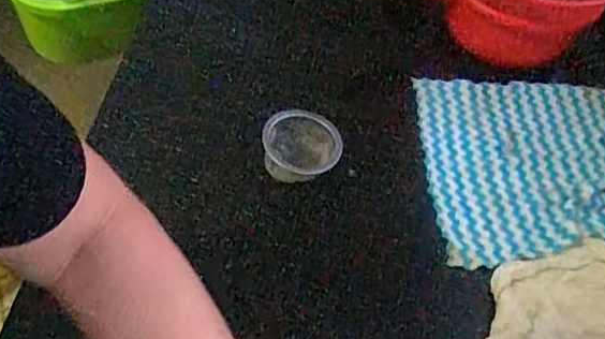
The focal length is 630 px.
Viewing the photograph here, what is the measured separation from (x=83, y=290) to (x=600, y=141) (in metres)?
0.547

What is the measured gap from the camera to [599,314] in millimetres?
538

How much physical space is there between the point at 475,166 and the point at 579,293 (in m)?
0.151

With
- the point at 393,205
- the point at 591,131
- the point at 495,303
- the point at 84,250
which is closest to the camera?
the point at 84,250

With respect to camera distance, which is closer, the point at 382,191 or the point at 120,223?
the point at 120,223

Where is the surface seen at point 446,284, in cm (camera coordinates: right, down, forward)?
(12.5, 10.0, 55.0)

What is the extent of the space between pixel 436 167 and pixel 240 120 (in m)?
0.198

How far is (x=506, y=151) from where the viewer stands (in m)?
0.642

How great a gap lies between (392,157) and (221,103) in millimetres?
177

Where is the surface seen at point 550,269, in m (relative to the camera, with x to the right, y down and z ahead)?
(0.217, 0.088, 0.557)

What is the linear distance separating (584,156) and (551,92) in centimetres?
8.0

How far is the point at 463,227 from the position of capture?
58.8 cm

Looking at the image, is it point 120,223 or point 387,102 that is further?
point 387,102

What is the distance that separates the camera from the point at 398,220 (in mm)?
583

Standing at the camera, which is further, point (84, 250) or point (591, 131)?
point (591, 131)

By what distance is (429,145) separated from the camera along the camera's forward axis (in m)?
0.638

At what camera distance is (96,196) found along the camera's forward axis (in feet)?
1.053

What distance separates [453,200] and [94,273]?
0.377 m

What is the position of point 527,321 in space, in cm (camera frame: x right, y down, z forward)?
(18.3, 12.4, 52.1)

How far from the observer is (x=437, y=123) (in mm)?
656

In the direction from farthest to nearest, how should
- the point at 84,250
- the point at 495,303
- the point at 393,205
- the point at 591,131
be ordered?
the point at 591,131, the point at 393,205, the point at 495,303, the point at 84,250

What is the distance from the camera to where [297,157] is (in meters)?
0.617

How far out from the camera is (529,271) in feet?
1.813
